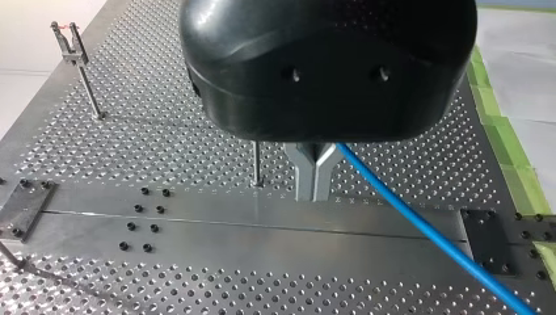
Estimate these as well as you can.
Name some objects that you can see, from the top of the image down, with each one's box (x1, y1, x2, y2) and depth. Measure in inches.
metal post with clamp: [51, 21, 105, 119], 22.9 in
thin metal post: [77, 66, 104, 119], 26.3 in
thin metal post: [252, 140, 262, 186], 23.0 in
black metal bracket: [0, 178, 56, 242], 20.9 in
black metal bracket: [460, 210, 519, 276], 20.5 in

